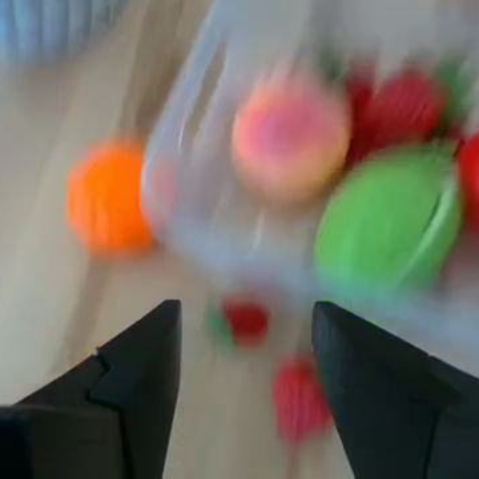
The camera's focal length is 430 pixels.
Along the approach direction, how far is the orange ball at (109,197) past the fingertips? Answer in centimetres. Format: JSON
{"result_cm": 9.4}

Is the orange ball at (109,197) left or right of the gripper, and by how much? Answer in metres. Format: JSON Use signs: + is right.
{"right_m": -0.055}

